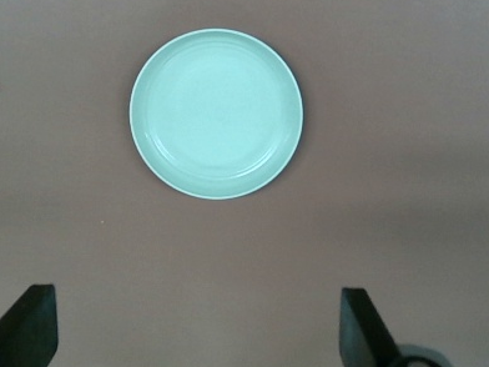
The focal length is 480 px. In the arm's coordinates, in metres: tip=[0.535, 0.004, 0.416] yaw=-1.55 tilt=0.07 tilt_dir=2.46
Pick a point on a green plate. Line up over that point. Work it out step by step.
Green plate: at (216, 114)
Where the gripper would land: (237, 115)
Offset right in the picture ~ -0.025 m
Offset up in the picture ~ 0.002 m
Picture right, in the arm's axes = (cos(yaw), sin(yaw)) = (cos(-1.55), sin(-1.55)) = (0.021, -1.000)
Picture up, in the arm's axes = (-sin(yaw), cos(yaw)) = (1.000, 0.021)
Move = offset right * picture right + offset up * picture up = -0.025 * (0.021, -1.000) + 0.002 * (1.000, 0.021) = (0.001, 0.025) m
New position = tip + move = (0.535, 0.004) + (0.001, 0.025) = (0.536, 0.029) m
Length of the move = sqrt(0.001**2 + 0.025**2) = 0.025 m
Lined up before the move (within 0.02 m)? 0.025 >= 0.02, so no
